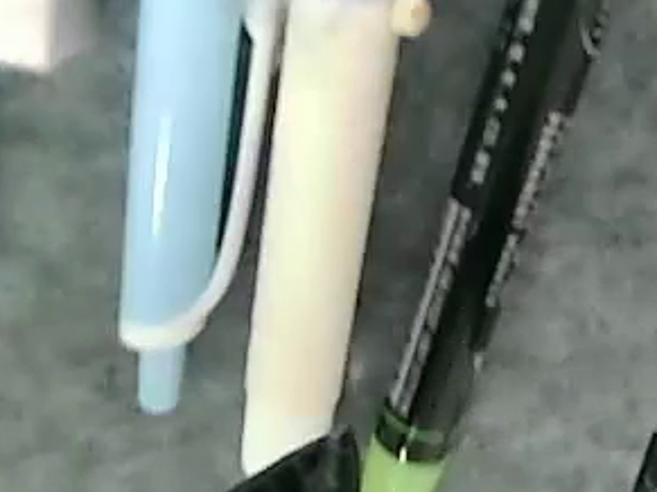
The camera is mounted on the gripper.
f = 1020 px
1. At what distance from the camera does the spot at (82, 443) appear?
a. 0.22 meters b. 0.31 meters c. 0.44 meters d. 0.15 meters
d
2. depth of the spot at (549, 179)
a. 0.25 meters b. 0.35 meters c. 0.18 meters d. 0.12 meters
d
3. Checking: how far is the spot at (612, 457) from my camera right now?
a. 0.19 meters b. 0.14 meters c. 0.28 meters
b
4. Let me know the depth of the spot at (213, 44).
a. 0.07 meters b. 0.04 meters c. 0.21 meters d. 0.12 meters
d
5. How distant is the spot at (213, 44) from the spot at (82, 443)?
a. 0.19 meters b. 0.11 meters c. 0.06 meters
c
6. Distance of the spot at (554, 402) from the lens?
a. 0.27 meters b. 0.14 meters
b
